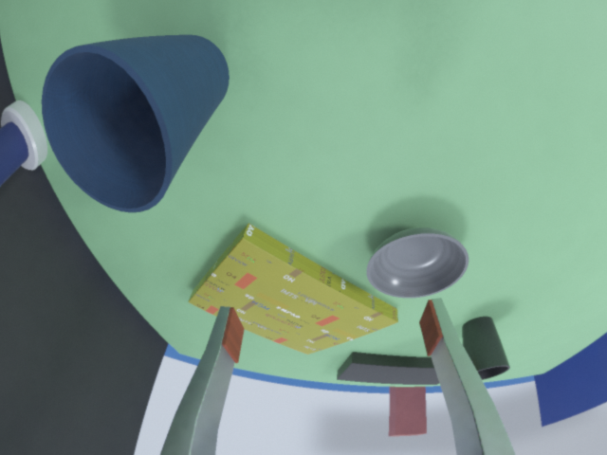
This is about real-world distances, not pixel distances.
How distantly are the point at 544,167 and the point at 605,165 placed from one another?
8.1cm

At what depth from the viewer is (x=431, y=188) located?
198 millimetres

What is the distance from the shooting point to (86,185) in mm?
122

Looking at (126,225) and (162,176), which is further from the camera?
(126,225)

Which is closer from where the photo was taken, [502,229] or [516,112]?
[516,112]

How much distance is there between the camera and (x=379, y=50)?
136 mm

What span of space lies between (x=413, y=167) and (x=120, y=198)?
19.2 centimetres

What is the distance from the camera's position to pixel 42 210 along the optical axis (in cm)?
29.0

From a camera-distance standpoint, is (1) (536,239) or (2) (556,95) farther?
(1) (536,239)

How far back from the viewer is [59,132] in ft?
0.336

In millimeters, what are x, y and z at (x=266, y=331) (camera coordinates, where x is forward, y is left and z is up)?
(380, 54, -150)

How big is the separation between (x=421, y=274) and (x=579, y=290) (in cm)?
29.7

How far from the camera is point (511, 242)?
22.1 centimetres

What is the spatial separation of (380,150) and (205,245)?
0.681 feet

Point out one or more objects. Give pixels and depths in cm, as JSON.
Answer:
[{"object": "bowl", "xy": [417, 263], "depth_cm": 25.5}, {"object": "cup", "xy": [120, 118], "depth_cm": 14.3}, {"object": "box", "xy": [288, 296], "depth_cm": 29.8}]

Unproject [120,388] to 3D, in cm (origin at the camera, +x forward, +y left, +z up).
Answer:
(46.7, 42.8, -36.7)

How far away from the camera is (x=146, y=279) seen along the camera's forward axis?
14.96 inches

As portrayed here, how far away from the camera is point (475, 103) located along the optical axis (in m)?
0.145
